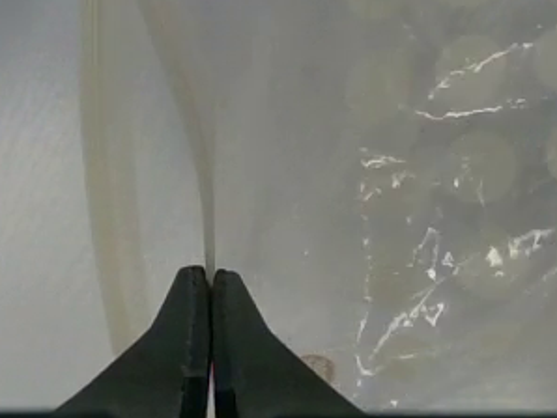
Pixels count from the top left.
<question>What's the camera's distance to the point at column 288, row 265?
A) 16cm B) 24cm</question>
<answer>B</answer>
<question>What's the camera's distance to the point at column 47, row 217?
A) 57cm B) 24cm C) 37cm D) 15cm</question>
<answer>B</answer>
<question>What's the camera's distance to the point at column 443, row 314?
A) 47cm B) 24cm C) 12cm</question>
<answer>B</answer>
